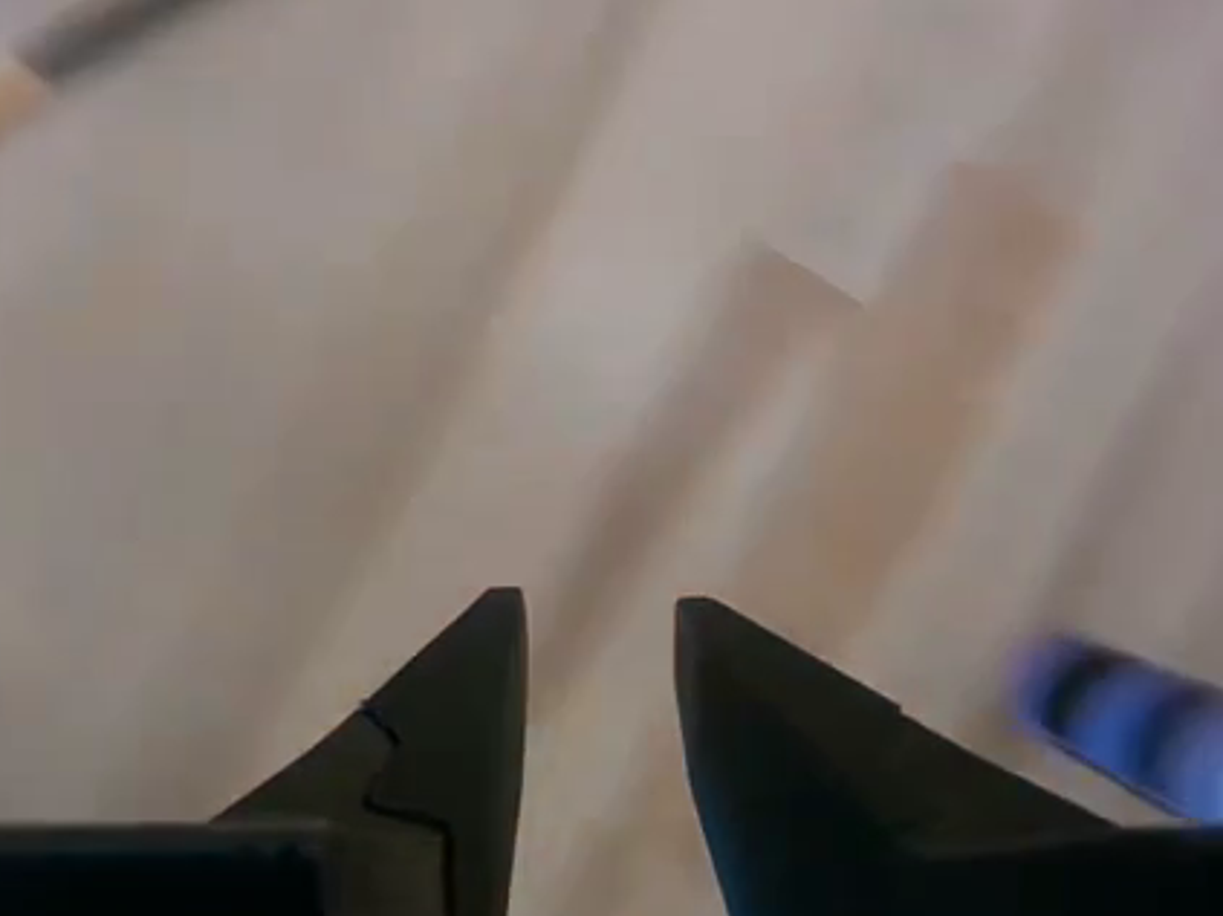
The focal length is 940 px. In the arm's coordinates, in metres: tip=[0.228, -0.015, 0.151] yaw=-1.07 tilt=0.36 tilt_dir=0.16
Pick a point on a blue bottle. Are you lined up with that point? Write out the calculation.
Blue bottle: pixel (1175, 741)
Spot straight below the gripper: (488, 529)
Error right in the picture ≈ 0.159 m
Error up in the picture ≈ -0.048 m
Picture right, in the arm's axes = (cos(yaw), sin(yaw)) = (cos(-1.07), sin(-1.07)) = (0.480, -0.877)
Picture up, in the arm's axes = (-sin(yaw), cos(yaw)) = (0.877, 0.480)
Move = error right × picture right + error up × picture up = 0.159 × (0.480, -0.877) + (-0.048) × (0.877, 0.480) = (0.034, -0.162) m
Goal = tip + move = (0.228, -0.015) + (0.034, -0.162) = (0.262, -0.177) m
Distance to move = √(0.034² + (-0.162)²) = 0.166 m
Lined up (within 0.02 m)? 0.166 ≥ 0.02, so no
